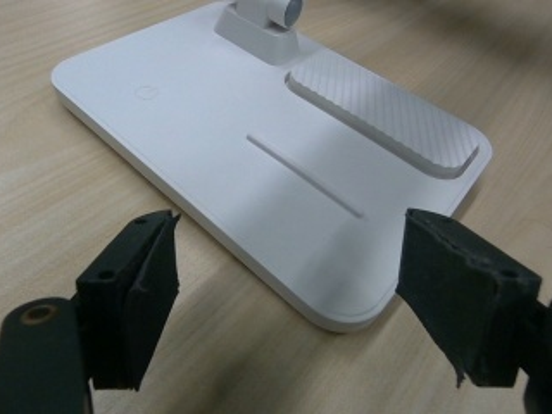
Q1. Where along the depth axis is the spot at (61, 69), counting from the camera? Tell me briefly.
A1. It's 0.157 m away.

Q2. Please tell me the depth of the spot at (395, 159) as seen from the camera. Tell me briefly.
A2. Maybe 0.153 m.

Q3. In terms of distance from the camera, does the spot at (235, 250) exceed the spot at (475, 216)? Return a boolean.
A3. false

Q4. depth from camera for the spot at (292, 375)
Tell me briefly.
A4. The camera is 0.109 m from the spot at (292, 375).

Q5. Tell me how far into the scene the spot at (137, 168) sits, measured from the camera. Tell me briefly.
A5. Estimated at 0.139 m.

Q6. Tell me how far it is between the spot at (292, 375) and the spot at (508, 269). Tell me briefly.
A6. About 0.067 m apart.

